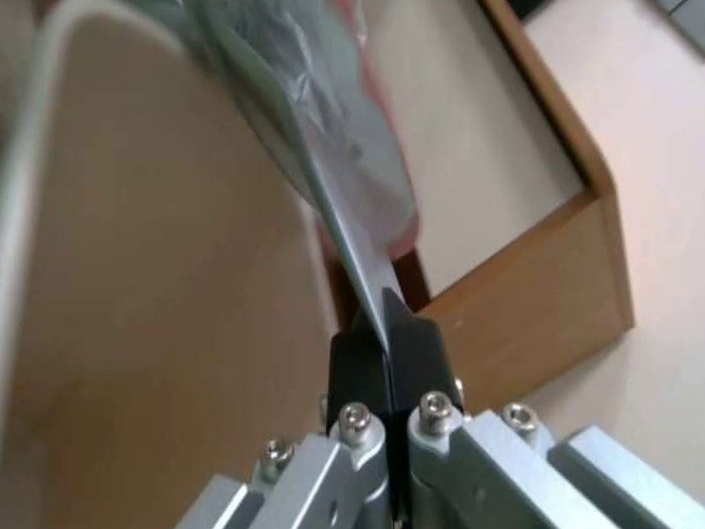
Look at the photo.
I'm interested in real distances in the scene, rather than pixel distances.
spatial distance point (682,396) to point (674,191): 21.2 centimeters
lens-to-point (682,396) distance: 50.3 centimeters
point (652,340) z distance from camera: 53.5 centimeters
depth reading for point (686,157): 56.5 centimeters
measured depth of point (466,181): 38.9 centimeters
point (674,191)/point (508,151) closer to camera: point (508,151)
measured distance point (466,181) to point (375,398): 32.0 centimeters
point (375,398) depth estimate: 9.7 centimeters
